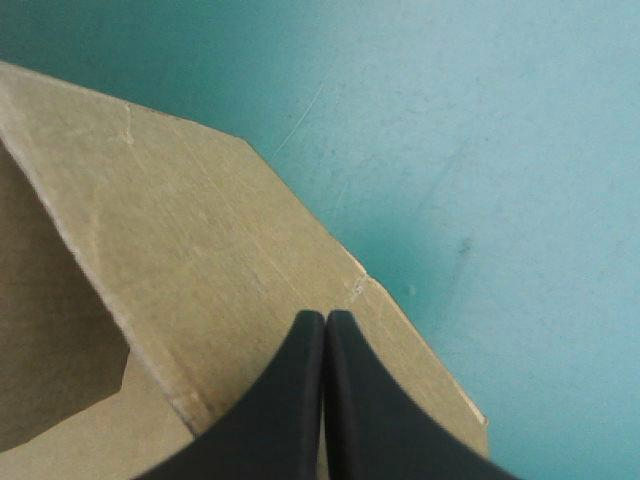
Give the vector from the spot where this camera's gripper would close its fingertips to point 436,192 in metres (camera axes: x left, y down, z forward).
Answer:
(-0.061, -0.045, 0.139)

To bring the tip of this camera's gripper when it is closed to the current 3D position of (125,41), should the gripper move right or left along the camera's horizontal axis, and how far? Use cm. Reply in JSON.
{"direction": "left", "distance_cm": 11.1}

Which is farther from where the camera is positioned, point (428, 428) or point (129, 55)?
point (129, 55)

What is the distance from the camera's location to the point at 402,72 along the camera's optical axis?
26.3 cm

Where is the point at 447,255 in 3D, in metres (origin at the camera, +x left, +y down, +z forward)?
(-0.068, 0.020, 0.261)

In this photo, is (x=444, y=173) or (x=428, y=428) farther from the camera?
(x=444, y=173)

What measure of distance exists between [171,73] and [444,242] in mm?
178

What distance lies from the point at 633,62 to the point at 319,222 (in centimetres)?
17.8

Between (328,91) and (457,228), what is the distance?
101mm

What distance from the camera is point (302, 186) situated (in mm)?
270

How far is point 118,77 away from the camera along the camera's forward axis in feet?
0.932

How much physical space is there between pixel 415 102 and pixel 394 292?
10.2 cm

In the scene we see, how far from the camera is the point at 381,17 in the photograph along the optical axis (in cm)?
26.5

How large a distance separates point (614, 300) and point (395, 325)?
0.367 feet

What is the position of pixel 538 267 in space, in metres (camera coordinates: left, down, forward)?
(-0.113, 0.026, 0.256)

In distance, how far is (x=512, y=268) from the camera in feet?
0.846

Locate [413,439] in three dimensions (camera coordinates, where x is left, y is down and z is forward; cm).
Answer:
(-1.3, 3.1, 6.9)

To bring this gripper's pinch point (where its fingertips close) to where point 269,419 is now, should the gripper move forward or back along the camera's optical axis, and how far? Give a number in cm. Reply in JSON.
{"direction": "back", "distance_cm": 4.8}

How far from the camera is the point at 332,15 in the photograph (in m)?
0.268

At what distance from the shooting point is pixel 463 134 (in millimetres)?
260

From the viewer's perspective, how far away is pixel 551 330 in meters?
0.256

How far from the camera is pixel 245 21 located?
27.4 cm

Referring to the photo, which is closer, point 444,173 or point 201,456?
point 201,456

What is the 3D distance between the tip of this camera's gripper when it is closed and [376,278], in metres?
0.146

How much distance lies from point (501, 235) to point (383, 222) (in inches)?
2.40
